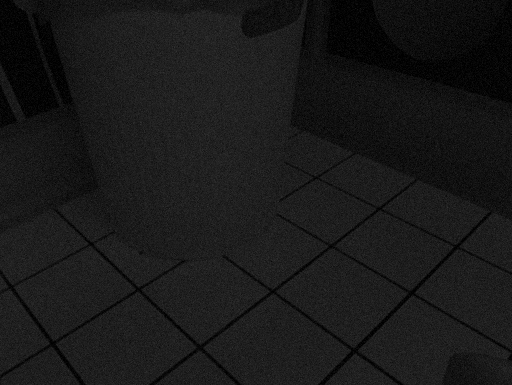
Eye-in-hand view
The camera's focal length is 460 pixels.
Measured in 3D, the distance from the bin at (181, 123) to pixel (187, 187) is 7.1 cm.
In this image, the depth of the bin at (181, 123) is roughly 39.5 cm.
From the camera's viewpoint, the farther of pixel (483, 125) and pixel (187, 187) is pixel (483, 125).
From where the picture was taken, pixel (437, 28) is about 62.4 cm away.
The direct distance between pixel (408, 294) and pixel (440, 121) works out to 29.7 cm.
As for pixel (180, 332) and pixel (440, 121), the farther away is pixel (440, 121).
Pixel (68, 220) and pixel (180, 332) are 23.4 cm apart.
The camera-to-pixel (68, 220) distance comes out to 56.6 cm.
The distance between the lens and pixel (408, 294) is 47.9 cm.
